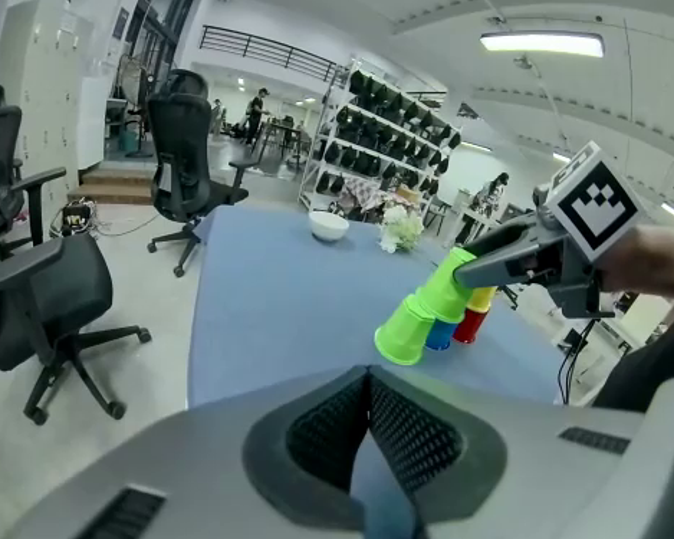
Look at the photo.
Point (x=509, y=125) from the green cups seen at (x=424, y=314), distance?
A. 3.239 m
B. 5.254 m
B
Camera-to-green cups seen at (x=424, y=314) range?
A. 0.027 m
B. 0.120 m
C. 0.251 m
D. 0.057 m
C
Straight-line distance, the red cup seen at (x=473, y=322) to point (x=259, y=236)?
A. 0.447 m
B. 0.639 m
C. 0.915 m
D. 0.312 m
A
i need the depth for the red cup seen at (x=473, y=322)
A. 0.096 m
B. 0.143 m
C. 0.211 m
D. 0.312 m
D
How much further from the lens than point (x=259, y=236) is point (x=319, y=186)?
A. 4.455 m
B. 9.641 m
C. 2.059 m
C
Distance, point (x=301, y=365) to point (x=319, y=186)?
A. 3.789 m
B. 2.542 m
C. 5.647 m
D. 8.416 m
B
